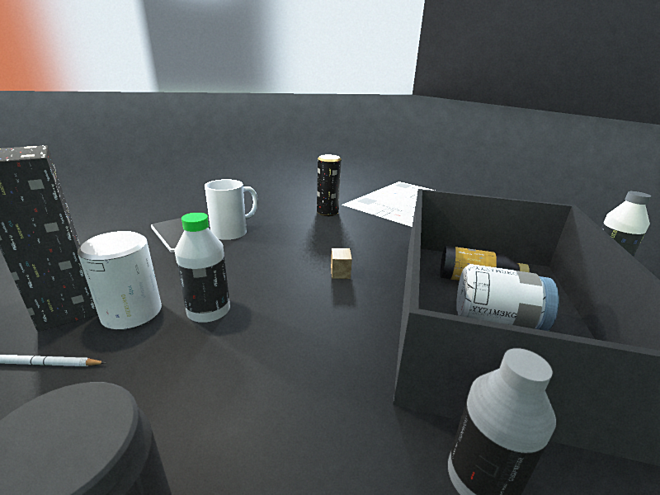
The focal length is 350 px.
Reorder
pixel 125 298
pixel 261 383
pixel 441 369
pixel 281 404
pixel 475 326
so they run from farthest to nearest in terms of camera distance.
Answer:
1. pixel 125 298
2. pixel 261 383
3. pixel 281 404
4. pixel 441 369
5. pixel 475 326

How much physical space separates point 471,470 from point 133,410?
0.247 m

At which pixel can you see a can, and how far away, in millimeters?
[328,185], 780 millimeters

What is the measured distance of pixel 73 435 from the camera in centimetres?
16.8

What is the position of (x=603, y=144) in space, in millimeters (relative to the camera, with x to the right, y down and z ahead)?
(1476, -554, 1871)

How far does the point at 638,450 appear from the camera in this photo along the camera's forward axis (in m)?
0.312

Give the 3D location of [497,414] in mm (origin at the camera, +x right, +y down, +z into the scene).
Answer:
(117, 116, 241)

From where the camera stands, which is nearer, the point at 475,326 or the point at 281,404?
the point at 475,326

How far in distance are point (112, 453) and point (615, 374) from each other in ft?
1.175

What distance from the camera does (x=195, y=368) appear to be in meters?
0.396

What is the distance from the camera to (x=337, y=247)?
67.9 centimetres

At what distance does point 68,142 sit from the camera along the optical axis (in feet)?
4.727

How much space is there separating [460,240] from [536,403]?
17.54 inches

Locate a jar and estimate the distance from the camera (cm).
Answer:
(507, 297), 43.1 cm

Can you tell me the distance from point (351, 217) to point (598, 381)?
585 mm

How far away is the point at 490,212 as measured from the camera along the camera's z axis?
616 mm

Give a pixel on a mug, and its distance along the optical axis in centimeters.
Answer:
(228,208), 66.1 centimeters

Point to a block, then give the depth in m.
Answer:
(341, 263), 0.563 m

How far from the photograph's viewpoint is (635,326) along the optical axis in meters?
0.388

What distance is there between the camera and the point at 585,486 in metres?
0.296

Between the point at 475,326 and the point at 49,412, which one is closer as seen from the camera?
the point at 49,412
